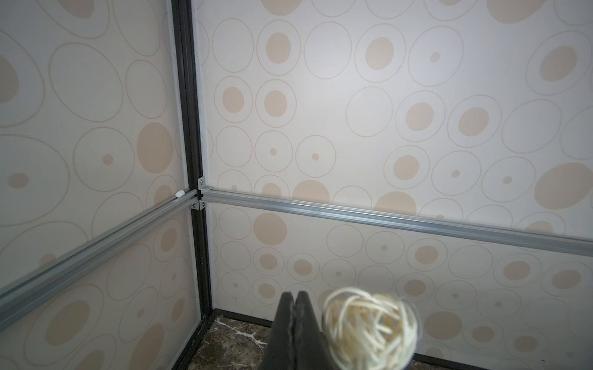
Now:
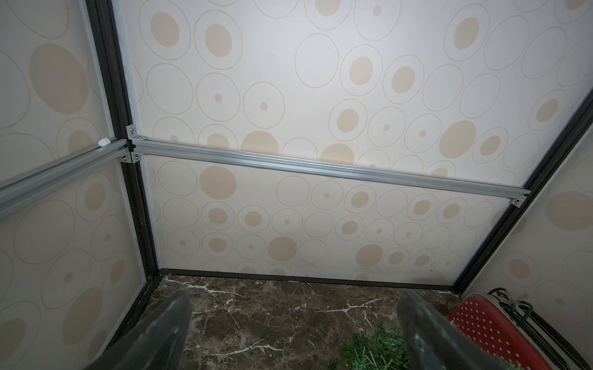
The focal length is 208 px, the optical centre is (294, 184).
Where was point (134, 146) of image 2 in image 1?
[202, 195]
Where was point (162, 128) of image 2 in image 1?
[225, 179]
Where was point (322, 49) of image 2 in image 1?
[374, 100]
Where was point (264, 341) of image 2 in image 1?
out of view
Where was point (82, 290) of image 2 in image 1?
[149, 326]
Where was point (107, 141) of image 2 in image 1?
[182, 192]
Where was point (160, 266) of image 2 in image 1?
[214, 306]
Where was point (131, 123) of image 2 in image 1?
[201, 176]
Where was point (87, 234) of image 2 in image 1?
[159, 274]
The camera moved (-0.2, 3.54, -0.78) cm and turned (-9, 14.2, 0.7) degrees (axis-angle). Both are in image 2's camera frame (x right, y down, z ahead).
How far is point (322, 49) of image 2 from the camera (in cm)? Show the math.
In image 1: (374, 100)
Lens distortion: small, but non-square pixels can throw off triangulation
Depth: about 47.8 cm
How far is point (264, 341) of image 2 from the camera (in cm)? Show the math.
In image 1: out of view, so can't triangulate
Depth: about 56.8 cm
